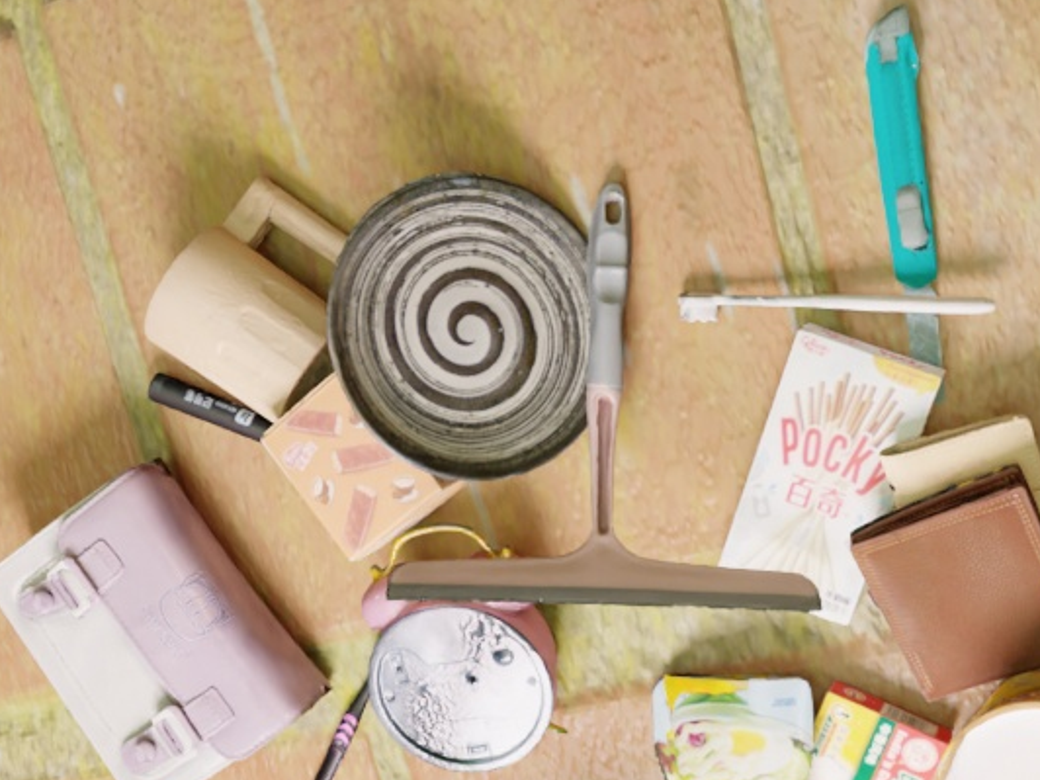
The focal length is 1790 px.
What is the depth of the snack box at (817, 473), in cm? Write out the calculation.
Edge pixels: (906, 356), (815, 613)
True span ≈ 15.8 cm
Span in pixels = √((906 - 815)² + (613 - 356)²) = 273 px
Depth = focal length · true span / span in pixels = 1790 · 15.8 / 273 = 103.6 cm
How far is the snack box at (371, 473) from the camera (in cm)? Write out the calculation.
Edge pixels: (305, 394), (411, 529)
True span ≈ 10.4 cm
Span in pixels = √((411 - 305)² + (529 - 394)²) = 172 px
Depth = focal length · true span / span in pixels = 1790 · 10.4 / 172 = 108.2 cm
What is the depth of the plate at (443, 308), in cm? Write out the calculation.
Edge pixels: (459, 173), (459, 480)
True span ≈ 17.9 cm
Span in pixels = 480 - 173 = 307 px
Depth = focal length · true span / span in pixels = 1790 · 17.9 / 307 = 104.4 cm
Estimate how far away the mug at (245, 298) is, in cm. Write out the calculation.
Edge pixels: (323, 215), (206, 384)
True span ≈ 12.7 cm
Span in pixels = √((323 - 206)² + (384 - 215)²) = 206 px
Depth = focal length · true span / span in pixels = 1790 · 12.7 / 206 = 110.4 cm
